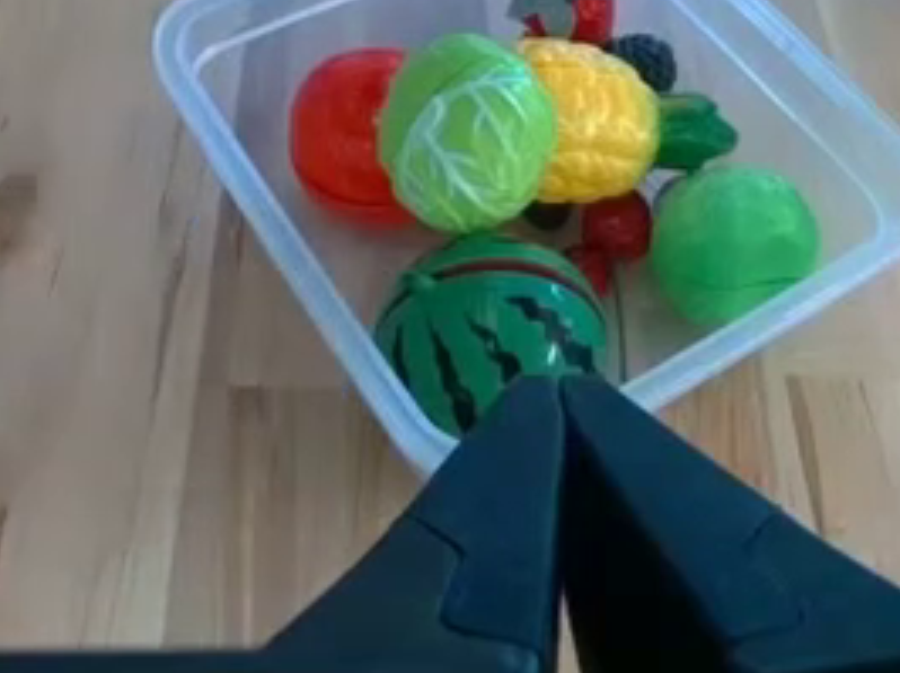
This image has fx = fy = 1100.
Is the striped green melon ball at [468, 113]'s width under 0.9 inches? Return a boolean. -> false
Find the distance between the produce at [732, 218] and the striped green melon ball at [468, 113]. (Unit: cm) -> Roughly 9.4 centimeters.
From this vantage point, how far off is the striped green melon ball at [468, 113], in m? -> Approximately 0.284 meters.
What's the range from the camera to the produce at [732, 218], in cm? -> It's 32.6 centimeters away.
